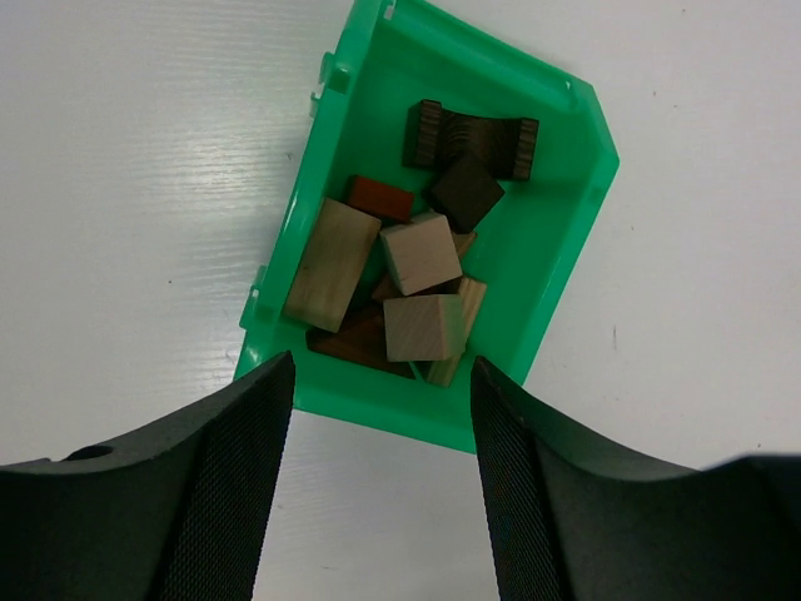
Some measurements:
- Quick check: is the gripper on the right side of the tan block at pixel (343, 234)?
= yes
- From the gripper's fingertips, is the tan cube at pixel (421, 249) farther than 20 cm away in a straight line?
= no
- Should the green plastic bin at pixel (404, 53) go down or up in the frame in order to reach the tan cube at pixel (421, 249)?
= down
- What 3D move in camera directions (left/right, up/down, forward/back) takes the green plastic bin at pixel (404, 53) to the position of the tan block at pixel (343, 234)? I need it in cm. A rough figure will do. Positive means right and up and forward.
= [-3, -8, +1]
